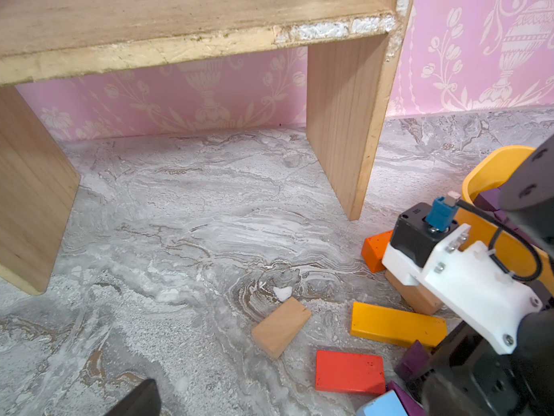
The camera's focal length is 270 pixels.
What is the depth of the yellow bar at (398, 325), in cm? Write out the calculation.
True size ~ 3.1 cm
Opposite edges: (395, 344), (401, 311)
Apparent size = sqrt((401 - 395)**2 + (344 - 311)**2) = 34 px
Distance = focal length * true size / apparent size = 270 * 3.1 / 34 = 24.6 cm
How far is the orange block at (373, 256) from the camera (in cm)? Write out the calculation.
True size ~ 4.1 cm
Opposite edges: (370, 271), (378, 234)
Apparent size = sqrt((378 - 370)**2 + (271 - 234)**2) = 38 px
Distance = focal length * true size / apparent size = 270 * 4.1 / 38 = 29.1 cm
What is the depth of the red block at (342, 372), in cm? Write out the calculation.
True size ~ 6.0 cm
Opposite edges: (316, 370), (384, 376)
Apparent size = sqrt((384 - 316)**2 + (376 - 370)**2) = 68 px
Distance = focal length * true size / apparent size = 270 * 6.0 / 68 = 23.8 cm
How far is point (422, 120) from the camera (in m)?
0.503
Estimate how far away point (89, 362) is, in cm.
26.2
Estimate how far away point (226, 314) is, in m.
0.288
